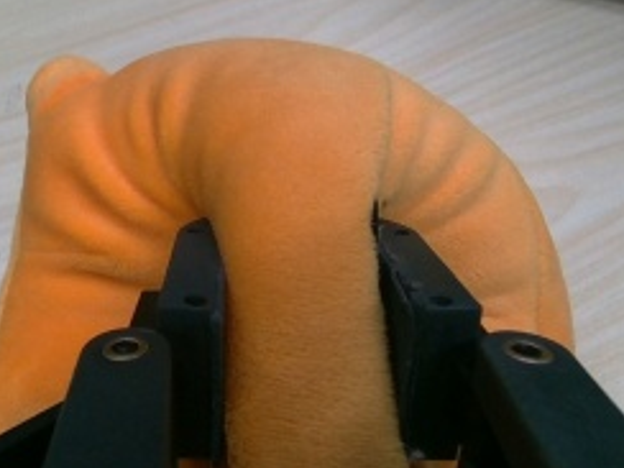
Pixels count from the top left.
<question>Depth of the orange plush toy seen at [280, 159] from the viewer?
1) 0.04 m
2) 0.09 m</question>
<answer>2</answer>
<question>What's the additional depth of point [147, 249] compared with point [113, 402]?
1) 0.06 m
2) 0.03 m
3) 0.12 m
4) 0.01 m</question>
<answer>1</answer>
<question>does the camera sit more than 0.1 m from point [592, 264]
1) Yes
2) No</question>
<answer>1</answer>
